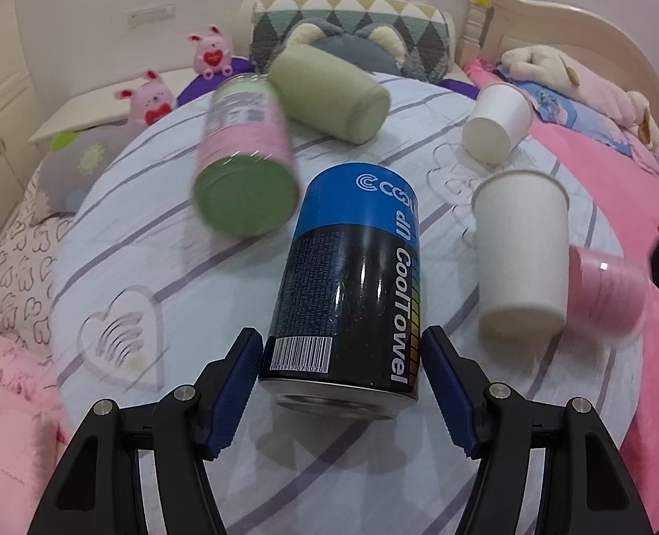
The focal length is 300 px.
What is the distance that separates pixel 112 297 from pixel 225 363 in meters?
0.123

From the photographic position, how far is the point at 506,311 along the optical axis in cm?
13.3

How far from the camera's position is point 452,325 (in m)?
0.164

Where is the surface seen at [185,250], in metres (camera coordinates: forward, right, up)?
(0.181, -0.094, 0.010)

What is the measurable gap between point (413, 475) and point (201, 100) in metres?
0.407

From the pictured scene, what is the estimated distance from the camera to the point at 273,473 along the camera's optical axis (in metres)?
0.114

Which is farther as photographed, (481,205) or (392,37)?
(392,37)

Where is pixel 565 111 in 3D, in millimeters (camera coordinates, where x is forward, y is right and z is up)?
(697, 815, 532)

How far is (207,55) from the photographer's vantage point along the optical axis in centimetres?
62.6

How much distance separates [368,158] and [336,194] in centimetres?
13.2

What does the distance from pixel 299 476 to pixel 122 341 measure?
0.398 feet

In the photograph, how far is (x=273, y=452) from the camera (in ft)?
0.395

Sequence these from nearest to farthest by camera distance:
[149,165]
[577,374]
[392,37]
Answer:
[577,374], [149,165], [392,37]

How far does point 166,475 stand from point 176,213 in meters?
0.189

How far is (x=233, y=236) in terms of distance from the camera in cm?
19.0

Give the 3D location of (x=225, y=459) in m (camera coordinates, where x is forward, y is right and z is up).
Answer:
(0.115, -0.050, -0.091)

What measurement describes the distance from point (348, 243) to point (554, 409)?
96 millimetres

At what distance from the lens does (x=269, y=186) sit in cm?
16.1

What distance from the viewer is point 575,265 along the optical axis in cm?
13.4

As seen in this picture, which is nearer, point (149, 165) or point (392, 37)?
point (149, 165)

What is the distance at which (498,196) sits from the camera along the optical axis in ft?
0.517

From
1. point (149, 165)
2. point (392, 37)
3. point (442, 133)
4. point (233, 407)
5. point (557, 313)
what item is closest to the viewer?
point (233, 407)
